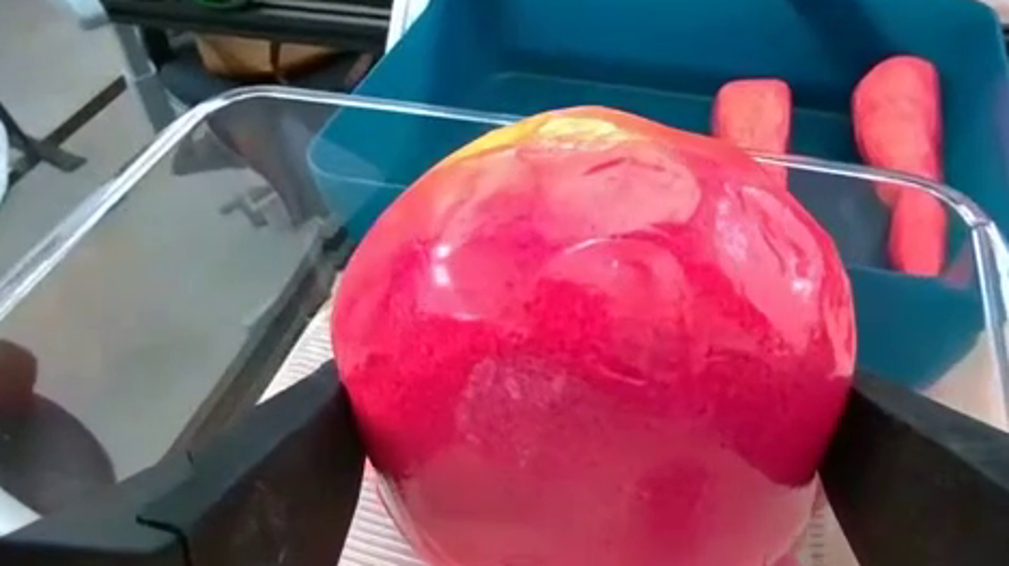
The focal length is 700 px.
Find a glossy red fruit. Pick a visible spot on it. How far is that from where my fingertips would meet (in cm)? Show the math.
Where the fingertips would meet: at (593, 394), depth ≈ 10.9 cm
Glossy red fruit: at (592, 310), depth ≈ 8.0 cm
Ahead = object depth - fingertip depth = 8.0 - 10.9 = -2.9 cm
Right of the fingertips ≈ -0.3 cm
Down from the fingertips ≈ -1.4 cm
Straight-line distance = sqrt(ahead^2 + right^2 + down^2) = sqrt((-2.9)^2 + (-0.3)^2 + (-1.4)^2) = 3.2 cm
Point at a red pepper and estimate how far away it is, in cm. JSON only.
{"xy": [898, 87], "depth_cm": 32.0}
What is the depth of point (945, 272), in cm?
18.4
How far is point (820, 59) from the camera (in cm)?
35.6
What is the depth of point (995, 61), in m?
0.29
